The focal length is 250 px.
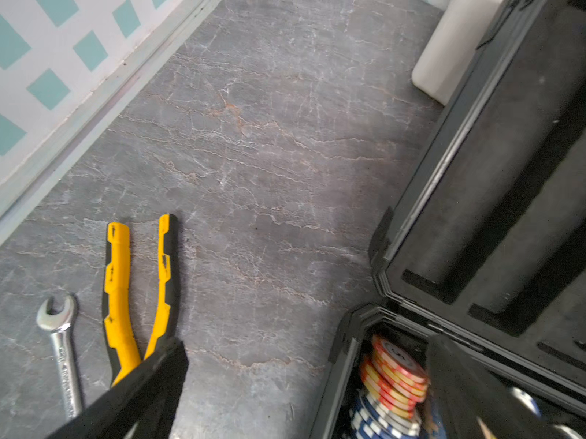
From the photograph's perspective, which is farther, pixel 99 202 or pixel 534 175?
pixel 99 202

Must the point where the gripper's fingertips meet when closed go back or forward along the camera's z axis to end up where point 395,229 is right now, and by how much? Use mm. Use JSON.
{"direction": "forward", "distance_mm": 68}

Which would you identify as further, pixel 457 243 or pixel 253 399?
pixel 253 399

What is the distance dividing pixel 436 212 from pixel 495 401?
0.110 m

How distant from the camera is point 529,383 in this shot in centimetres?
16.4

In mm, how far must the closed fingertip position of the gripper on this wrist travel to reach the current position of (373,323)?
91

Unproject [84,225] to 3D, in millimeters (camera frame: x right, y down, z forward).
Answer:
(-173, 5, 215)

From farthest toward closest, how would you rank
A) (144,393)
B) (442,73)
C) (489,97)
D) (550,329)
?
1. (442,73)
2. (550,329)
3. (489,97)
4. (144,393)

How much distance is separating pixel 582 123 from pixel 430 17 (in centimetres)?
31.4

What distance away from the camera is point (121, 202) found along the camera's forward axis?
0.223 meters

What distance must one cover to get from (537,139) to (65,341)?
13.49 inches

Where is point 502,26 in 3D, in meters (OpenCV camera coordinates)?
(0.119, -0.103, 0.131)

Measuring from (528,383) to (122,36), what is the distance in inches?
19.73

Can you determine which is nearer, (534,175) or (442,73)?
(534,175)

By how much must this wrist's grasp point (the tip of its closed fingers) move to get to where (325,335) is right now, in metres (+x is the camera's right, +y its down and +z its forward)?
(0.023, 0.043, 0.112)

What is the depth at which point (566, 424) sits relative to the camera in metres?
0.176

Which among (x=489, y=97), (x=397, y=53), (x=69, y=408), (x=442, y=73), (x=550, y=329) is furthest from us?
(x=397, y=53)

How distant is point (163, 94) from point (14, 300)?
0.665ft

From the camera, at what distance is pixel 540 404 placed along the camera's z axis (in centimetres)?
17.7

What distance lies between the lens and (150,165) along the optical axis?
0.236 metres

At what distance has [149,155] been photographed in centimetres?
23.8

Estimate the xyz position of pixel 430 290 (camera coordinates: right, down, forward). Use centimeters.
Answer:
(9.9, 4.7, 17.2)

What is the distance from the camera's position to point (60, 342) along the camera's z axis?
0.612ft

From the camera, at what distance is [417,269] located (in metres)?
0.183

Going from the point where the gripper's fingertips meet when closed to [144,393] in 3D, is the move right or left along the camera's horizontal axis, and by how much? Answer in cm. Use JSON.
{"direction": "left", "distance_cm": 4.9}

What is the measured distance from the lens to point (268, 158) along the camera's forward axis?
0.820 feet

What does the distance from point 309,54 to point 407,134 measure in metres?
0.149
